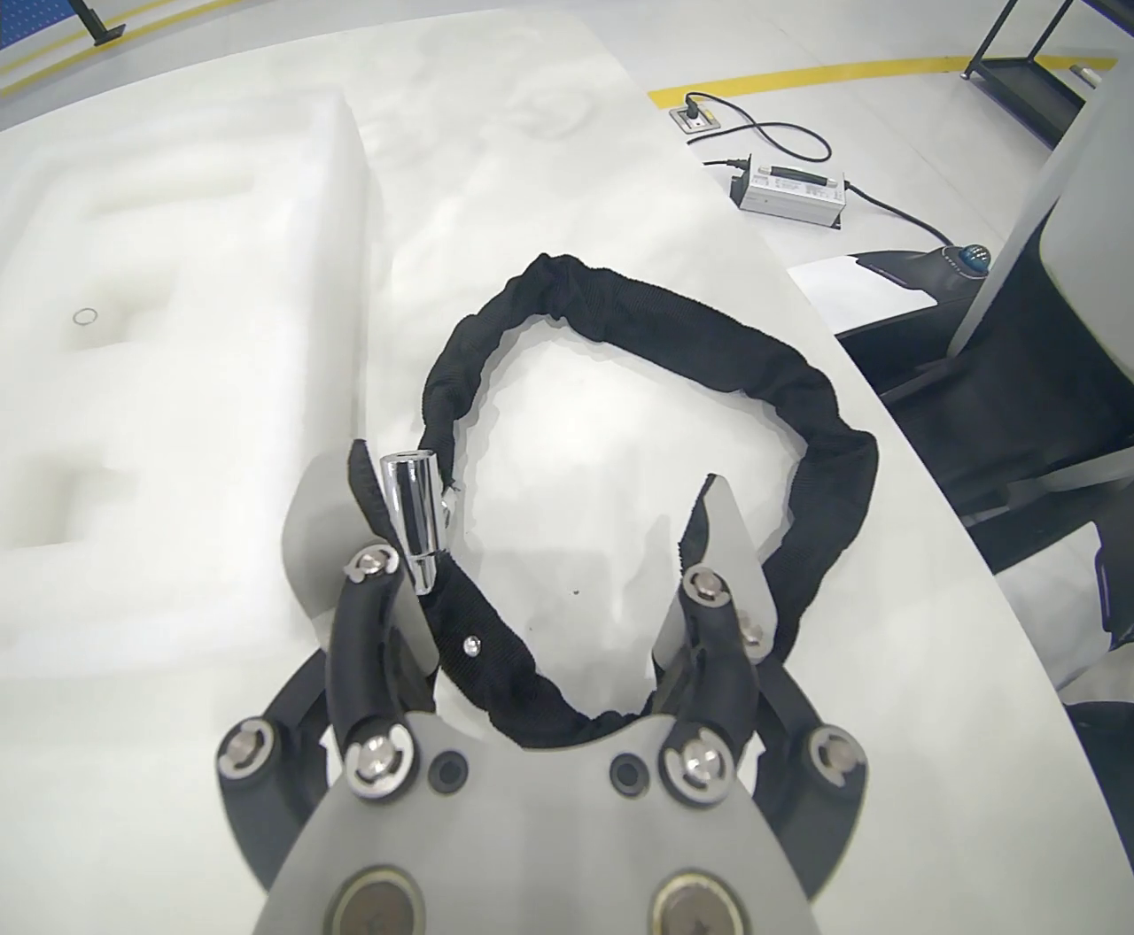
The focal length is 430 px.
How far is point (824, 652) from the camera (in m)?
0.161
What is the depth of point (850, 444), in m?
0.173
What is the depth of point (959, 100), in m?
1.330
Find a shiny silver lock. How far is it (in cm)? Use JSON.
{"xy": [415, 516], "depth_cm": 14.1}
